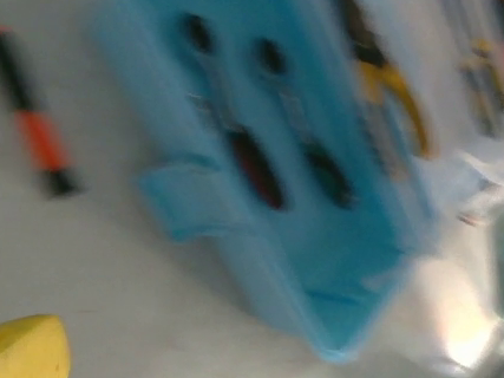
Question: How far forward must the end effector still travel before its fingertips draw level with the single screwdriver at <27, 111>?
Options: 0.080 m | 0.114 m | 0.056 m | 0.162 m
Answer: 0.162 m

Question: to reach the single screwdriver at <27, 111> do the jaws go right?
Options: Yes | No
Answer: No

